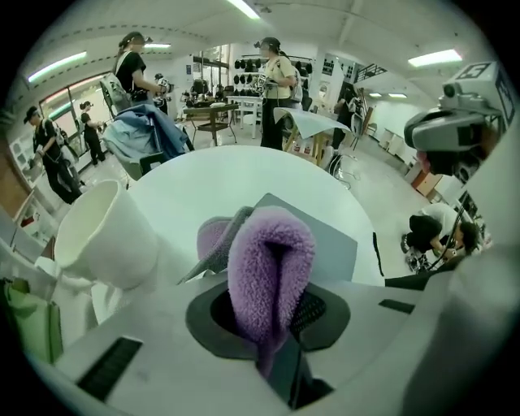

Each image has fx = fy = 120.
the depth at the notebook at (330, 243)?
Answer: 14.0 centimetres
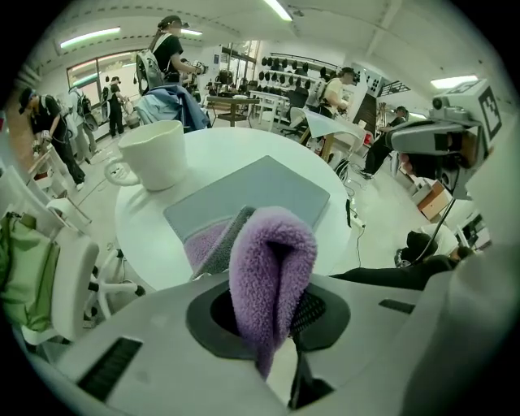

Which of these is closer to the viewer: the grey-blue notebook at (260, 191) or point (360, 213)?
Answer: The grey-blue notebook at (260, 191)
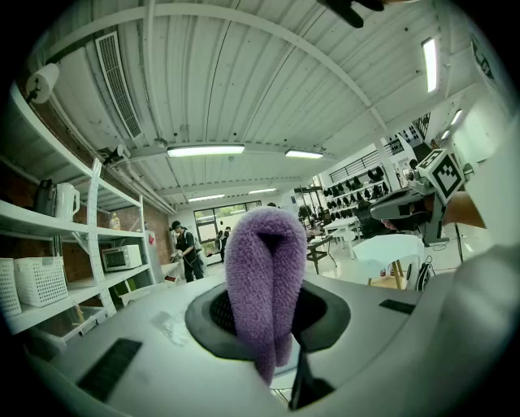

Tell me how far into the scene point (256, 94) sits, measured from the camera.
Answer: 134.4 centimetres
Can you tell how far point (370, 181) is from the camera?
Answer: 268.0 centimetres
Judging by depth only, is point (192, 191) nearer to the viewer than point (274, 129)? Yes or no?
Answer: No
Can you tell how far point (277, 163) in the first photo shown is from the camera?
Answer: 28.7 centimetres
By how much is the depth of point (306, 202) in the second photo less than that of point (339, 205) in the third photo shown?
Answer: 343.0 centimetres
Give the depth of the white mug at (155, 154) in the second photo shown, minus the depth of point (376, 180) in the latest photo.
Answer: -238.1 centimetres
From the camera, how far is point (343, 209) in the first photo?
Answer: 20.3 centimetres
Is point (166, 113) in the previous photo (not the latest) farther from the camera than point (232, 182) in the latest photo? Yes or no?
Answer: No
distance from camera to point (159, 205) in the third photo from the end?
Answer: 17.1 centimetres
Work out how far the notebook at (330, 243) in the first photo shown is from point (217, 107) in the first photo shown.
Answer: 187.3 centimetres
